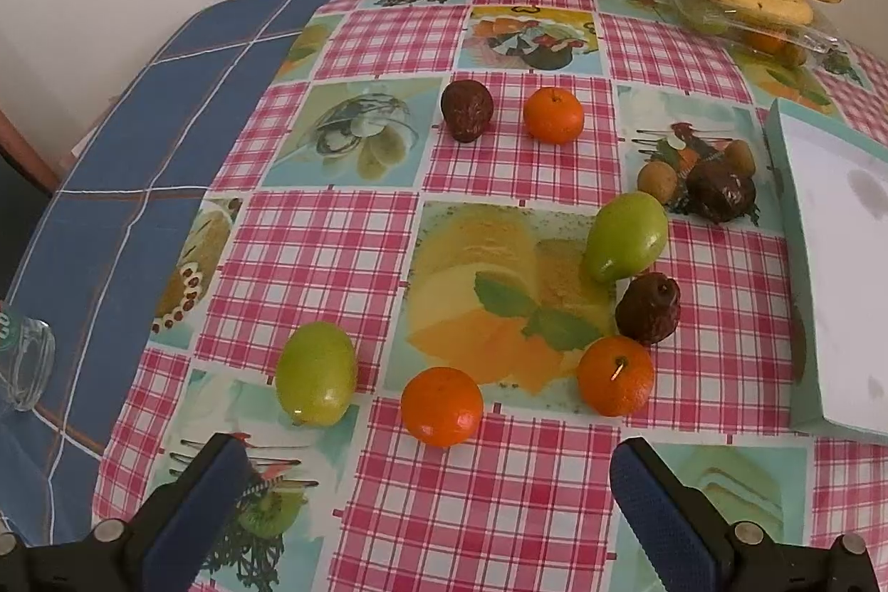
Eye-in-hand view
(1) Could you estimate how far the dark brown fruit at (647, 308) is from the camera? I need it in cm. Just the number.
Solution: 16.5
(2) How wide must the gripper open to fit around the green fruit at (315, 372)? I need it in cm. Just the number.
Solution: 3.9
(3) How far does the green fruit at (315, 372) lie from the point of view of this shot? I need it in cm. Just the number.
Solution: 18.9
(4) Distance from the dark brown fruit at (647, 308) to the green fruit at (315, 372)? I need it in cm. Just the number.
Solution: 14.6
